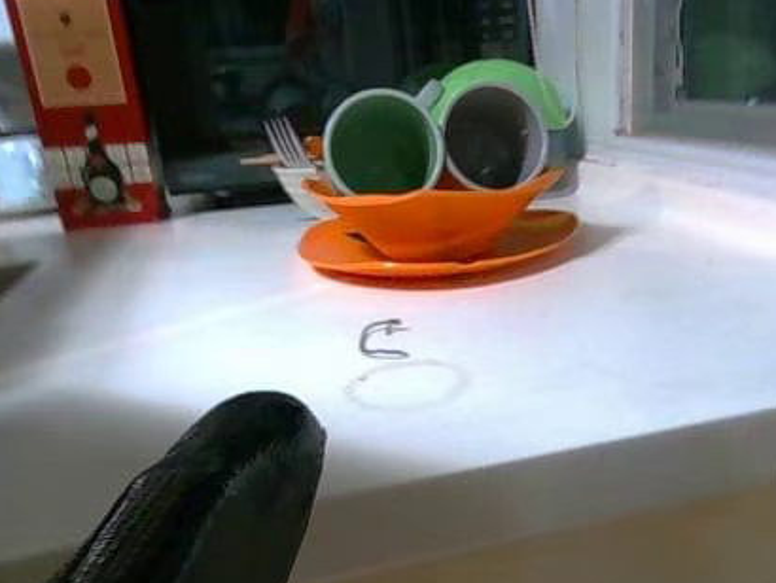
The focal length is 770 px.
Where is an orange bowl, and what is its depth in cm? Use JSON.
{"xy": [426, 226], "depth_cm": 48.9}
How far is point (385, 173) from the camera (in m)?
0.54
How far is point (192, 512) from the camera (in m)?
0.07
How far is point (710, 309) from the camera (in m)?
0.42
